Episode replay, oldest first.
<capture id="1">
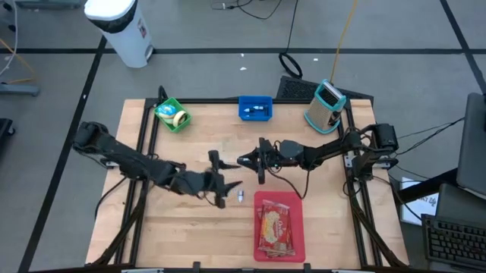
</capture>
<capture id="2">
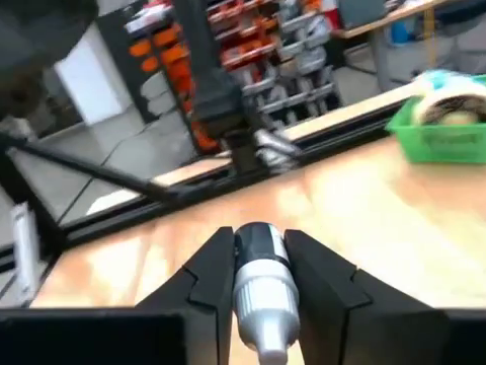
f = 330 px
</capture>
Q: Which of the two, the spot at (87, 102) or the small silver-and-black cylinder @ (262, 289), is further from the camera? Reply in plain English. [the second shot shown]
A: I think the spot at (87, 102).
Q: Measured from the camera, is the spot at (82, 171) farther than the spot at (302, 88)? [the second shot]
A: no
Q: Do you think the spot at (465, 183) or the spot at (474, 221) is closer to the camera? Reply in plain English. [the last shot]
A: The spot at (474, 221), by the look of it.
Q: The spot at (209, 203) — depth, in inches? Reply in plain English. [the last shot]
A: I'd estimate 20.6 in.
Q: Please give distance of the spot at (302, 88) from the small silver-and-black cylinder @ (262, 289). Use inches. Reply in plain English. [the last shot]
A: Around 82.4 in.
